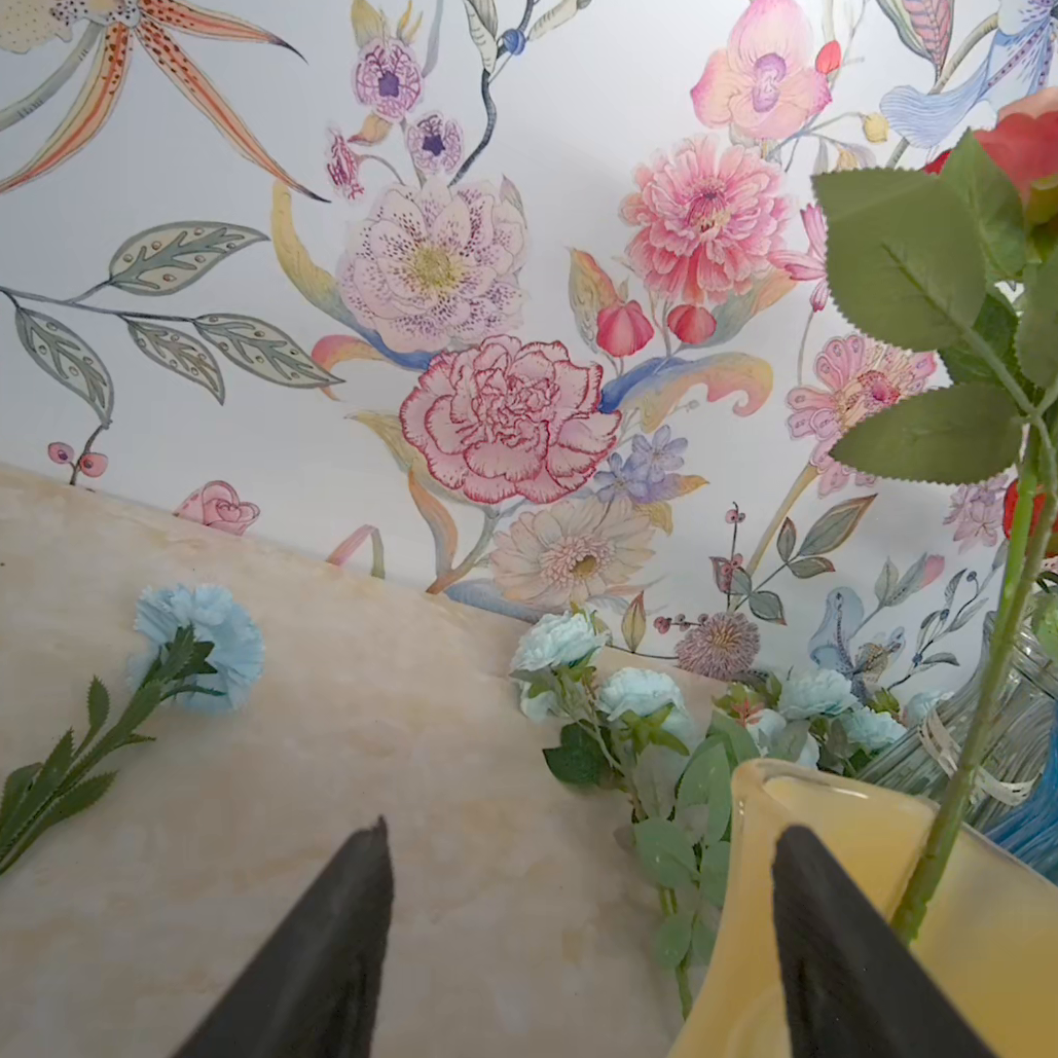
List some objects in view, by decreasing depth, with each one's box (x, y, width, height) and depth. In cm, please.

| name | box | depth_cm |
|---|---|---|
| light blue carnation flower | [838, 706, 69, 47] | 62.2 |
| light blue carnation flower | [778, 668, 81, 53] | 60.9 |
| light blue carnation flower | [596, 667, 104, 78] | 48.0 |
| light blue carnation flower | [511, 613, 97, 58] | 48.0 |
| light blue rose bouquet | [510, 610, 395, 406] | 47.2 |
| light blue carnation flower | [132, 585, 132, 128] | 35.7 |

